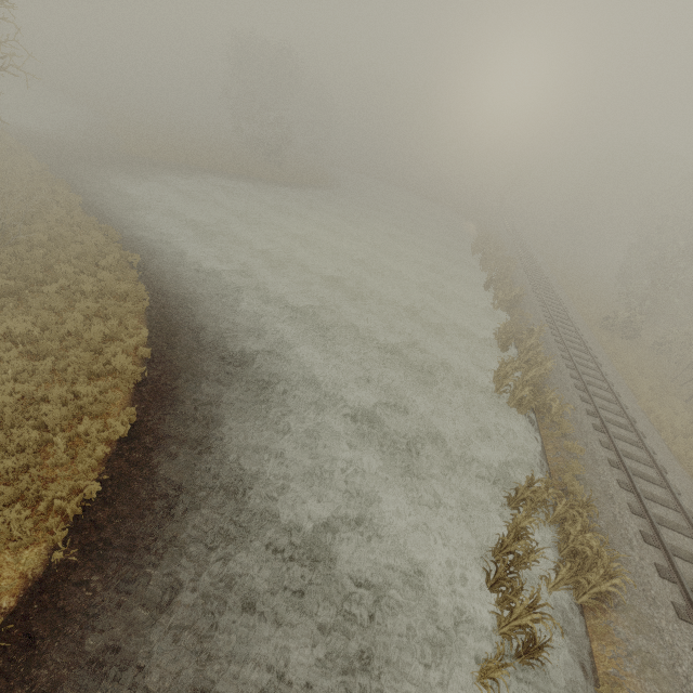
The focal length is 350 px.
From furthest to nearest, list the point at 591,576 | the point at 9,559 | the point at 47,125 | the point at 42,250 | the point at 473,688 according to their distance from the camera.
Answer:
the point at 47,125
the point at 42,250
the point at 591,576
the point at 473,688
the point at 9,559

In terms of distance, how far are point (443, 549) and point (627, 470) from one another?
8087mm

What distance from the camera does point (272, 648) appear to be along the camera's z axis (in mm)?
6648

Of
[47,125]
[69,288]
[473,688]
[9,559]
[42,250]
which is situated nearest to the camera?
[9,559]

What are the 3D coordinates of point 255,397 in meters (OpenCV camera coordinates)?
(-3.09, 1.74, 11.70)

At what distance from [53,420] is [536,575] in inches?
517

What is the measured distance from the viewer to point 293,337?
1529 cm

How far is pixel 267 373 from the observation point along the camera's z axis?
12.9 meters

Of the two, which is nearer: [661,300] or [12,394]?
[12,394]

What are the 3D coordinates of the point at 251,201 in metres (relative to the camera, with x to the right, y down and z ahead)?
(-8.35, -12.74, 30.53)

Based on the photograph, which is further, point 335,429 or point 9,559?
point 335,429

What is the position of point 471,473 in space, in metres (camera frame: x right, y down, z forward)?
(4.24, 4.31, 11.75)

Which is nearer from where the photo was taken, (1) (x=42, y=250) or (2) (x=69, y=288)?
(2) (x=69, y=288)

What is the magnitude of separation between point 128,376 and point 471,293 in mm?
23578

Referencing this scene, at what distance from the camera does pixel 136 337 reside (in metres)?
12.3

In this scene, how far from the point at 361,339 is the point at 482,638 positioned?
11.6 m

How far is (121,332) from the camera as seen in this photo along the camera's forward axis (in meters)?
11.8
